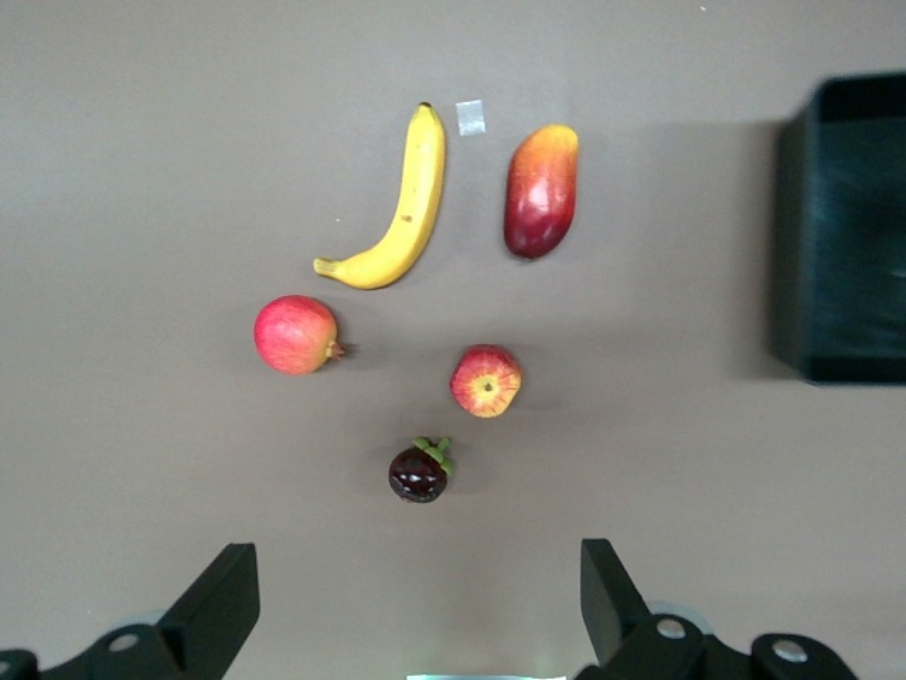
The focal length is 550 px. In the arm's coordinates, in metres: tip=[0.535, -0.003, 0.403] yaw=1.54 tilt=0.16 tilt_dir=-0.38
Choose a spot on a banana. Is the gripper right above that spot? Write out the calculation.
Banana: pixel (378, 265)
Going straight down, the gripper lands at: (469, 310)
Gap right in the picture: about -0.085 m
Gap up in the picture: about 0.050 m
Picture right, in the arm's axes = (cos(yaw), sin(yaw)) = (cos(1.54), sin(1.54)) = (0.031, 1.000)
Picture up, in the arm's axes = (-sin(yaw), cos(yaw)) = (-1.000, 0.031)
Move = gap right * picture right + gap up * picture up = -0.085 * (0.031, 1.000) + 0.050 * (-1.000, 0.031) = (-0.053, -0.083) m
Goal = tip + move = (0.535, -0.003) + (-0.053, -0.083) = (0.482, -0.086) m
Length of the move = sqrt((-0.053)^2 + (-0.083)^2) = 0.098 m
Lined up (within 0.02 m)? 0.098 >= 0.02, so no
